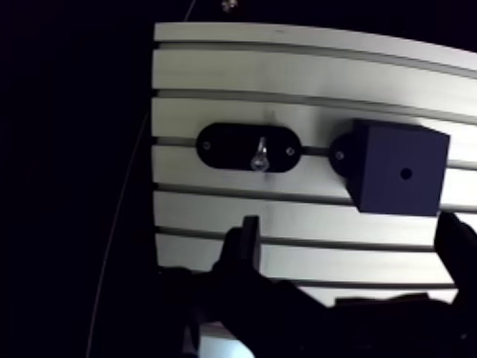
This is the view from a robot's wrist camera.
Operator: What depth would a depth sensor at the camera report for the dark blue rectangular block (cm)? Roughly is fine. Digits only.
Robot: 30
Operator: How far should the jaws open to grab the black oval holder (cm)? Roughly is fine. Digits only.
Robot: 5
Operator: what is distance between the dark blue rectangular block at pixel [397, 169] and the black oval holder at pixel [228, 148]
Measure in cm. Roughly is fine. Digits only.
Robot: 16
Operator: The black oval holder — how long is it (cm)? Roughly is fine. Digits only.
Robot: 11
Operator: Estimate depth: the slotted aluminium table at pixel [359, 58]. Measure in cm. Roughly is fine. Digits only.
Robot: 35
